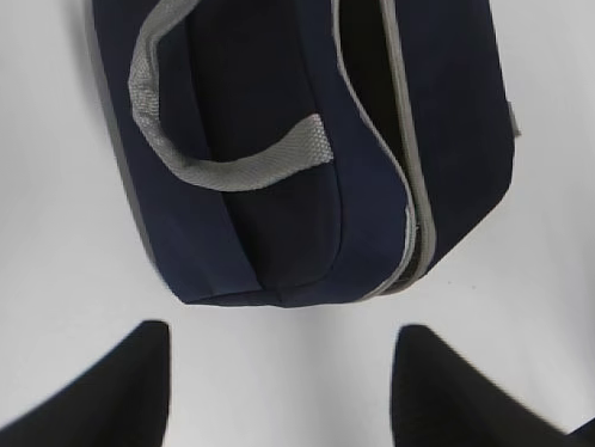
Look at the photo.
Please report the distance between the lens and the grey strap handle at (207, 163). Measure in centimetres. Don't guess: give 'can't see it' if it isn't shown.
29.0 cm
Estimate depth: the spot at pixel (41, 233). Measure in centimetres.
39.9 cm
